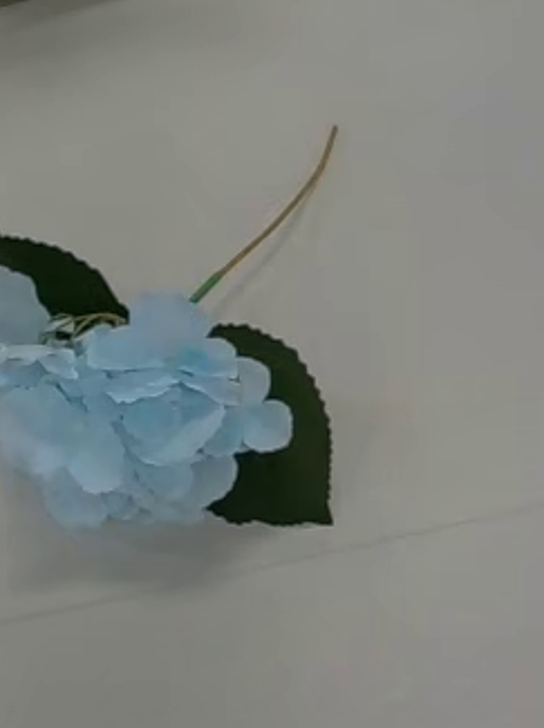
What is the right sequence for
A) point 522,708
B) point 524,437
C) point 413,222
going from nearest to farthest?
point 522,708 → point 524,437 → point 413,222

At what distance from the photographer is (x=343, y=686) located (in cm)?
37.1

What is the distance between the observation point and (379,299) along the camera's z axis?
1.570ft

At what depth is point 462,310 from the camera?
470mm

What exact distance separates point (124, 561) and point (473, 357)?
7.87 inches

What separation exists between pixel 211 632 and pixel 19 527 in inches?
4.32

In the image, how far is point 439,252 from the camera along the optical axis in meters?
0.49

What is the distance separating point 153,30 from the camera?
62.1 centimetres

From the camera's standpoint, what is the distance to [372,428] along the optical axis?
17.19 inches

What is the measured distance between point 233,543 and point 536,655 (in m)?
0.14

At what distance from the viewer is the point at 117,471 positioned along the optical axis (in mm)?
375

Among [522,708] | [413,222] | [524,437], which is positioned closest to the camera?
[522,708]

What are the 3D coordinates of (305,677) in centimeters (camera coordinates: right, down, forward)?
(1.4, 13.3, 37.4)

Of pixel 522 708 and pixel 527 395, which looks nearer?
pixel 522 708

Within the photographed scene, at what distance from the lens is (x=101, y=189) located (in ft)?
1.77

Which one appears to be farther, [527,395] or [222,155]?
[222,155]

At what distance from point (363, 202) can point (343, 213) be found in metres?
0.01

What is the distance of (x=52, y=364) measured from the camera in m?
0.38

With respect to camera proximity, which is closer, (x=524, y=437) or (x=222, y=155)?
(x=524, y=437)

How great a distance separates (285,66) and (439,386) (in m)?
0.26

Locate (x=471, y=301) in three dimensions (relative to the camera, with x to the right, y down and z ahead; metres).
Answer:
(0.103, -0.032, 0.473)

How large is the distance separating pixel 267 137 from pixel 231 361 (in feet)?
0.74

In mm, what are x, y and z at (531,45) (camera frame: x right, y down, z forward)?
(163, -201, 576)
